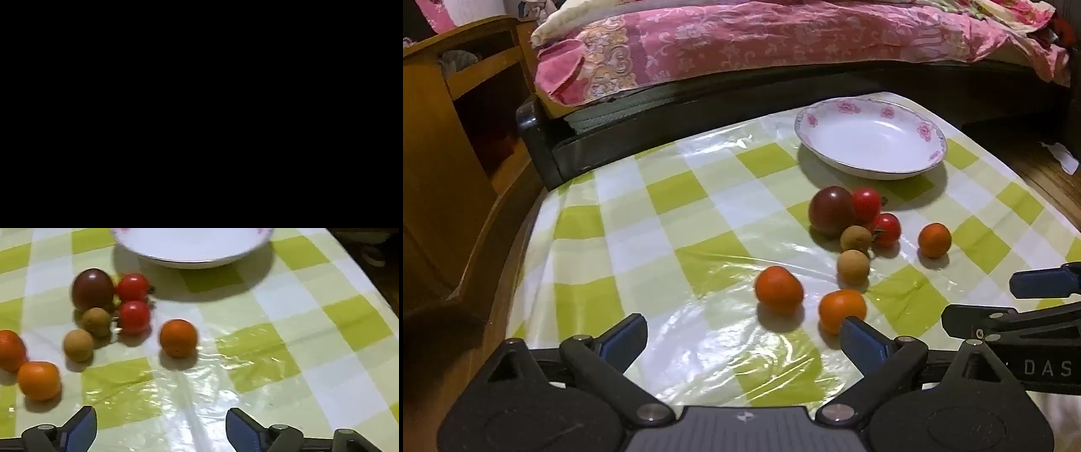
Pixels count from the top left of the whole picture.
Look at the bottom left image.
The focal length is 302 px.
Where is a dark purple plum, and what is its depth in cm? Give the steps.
Location: (92, 290)
Endpoints: (70, 294), (115, 289)
Size in the image = sqrt((115 - 70)**2 + (294 - 289)**2) = 45 px
Physical size ~ 4.0 cm
Depth = focal length * physical size / size in the image = 302 * 4.0 / 45 = 26.8 cm
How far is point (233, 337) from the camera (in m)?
0.24
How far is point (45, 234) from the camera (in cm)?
37.1
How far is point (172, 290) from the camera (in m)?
0.28
